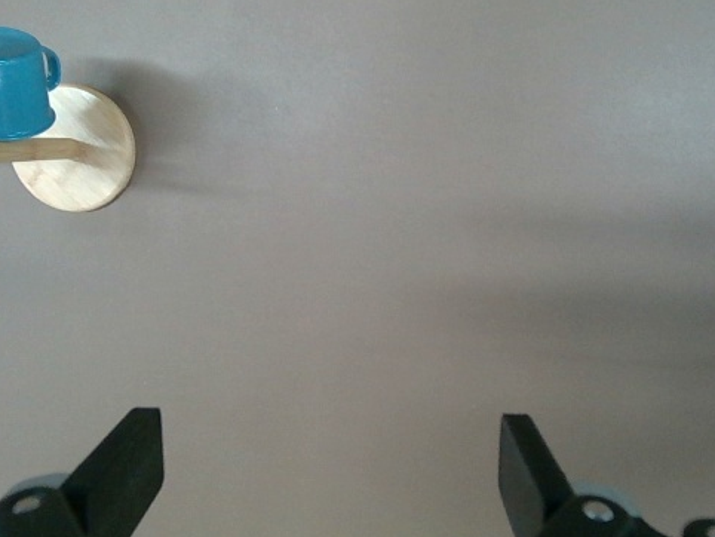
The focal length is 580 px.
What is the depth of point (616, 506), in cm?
10.5
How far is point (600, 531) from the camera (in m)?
0.101
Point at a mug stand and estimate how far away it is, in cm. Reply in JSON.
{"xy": [74, 166], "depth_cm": 58.5}
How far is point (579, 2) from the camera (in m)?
0.551
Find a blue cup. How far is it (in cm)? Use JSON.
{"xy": [2, 73], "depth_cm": 43.2}
